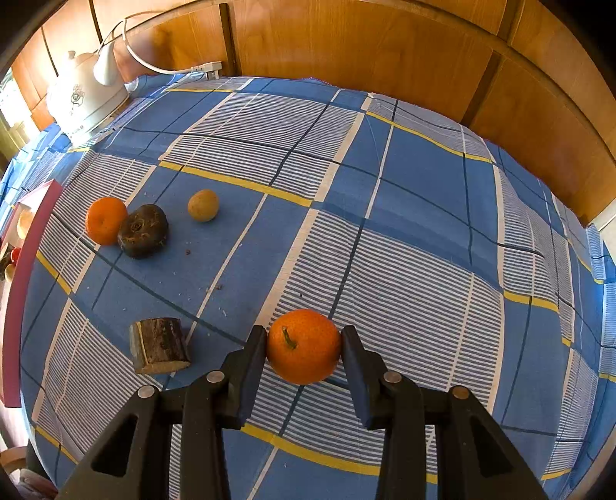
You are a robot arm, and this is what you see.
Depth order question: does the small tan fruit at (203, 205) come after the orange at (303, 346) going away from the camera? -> yep
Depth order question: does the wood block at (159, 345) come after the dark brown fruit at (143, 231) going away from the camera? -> nope
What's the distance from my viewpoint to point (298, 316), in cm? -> Looks like 11.4 centimetres.
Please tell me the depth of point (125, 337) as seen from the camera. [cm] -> The camera is 13.0 centimetres from point (125, 337).
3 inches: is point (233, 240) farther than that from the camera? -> yep
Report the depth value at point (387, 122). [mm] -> Approximately 221 millimetres.
